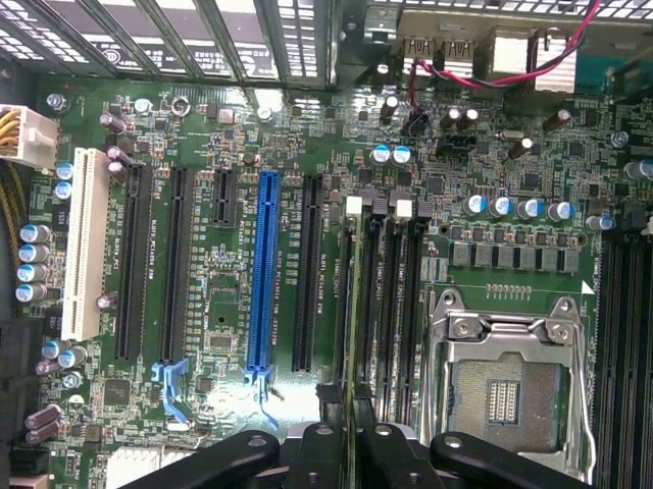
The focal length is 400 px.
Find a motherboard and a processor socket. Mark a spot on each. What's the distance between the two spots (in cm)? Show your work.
Motherboard: pixel (236, 113), depth ~ 19.1 cm
Processor socket: pixel (505, 387), depth ~ 18.6 cm
Gap across the image ~ 18.1 cm
Depth gap = 19.1 - 18.6 = 0.5 cm
Total distance = sqrt(gap across the image**2 + depth gap**2) = sqrt(18.1**2 + 0.5**2) = 18.1 cm
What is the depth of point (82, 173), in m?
0.176
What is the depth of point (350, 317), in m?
0.185
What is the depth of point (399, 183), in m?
0.191
